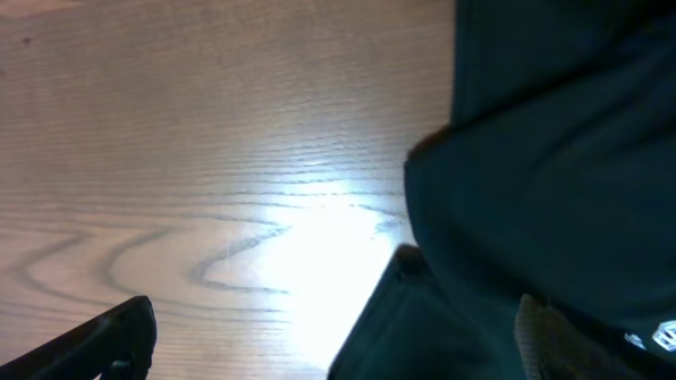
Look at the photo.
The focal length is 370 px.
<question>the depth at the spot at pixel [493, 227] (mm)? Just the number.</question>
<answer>256</answer>
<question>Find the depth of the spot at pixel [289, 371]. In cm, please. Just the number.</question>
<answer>33.6</answer>
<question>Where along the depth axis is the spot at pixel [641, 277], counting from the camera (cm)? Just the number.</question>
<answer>24.7</answer>
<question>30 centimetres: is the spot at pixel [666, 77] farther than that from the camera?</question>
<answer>Nope</answer>
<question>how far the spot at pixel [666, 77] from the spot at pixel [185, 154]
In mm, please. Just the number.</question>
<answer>318</answer>
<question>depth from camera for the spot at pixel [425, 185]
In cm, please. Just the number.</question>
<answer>25.5</answer>
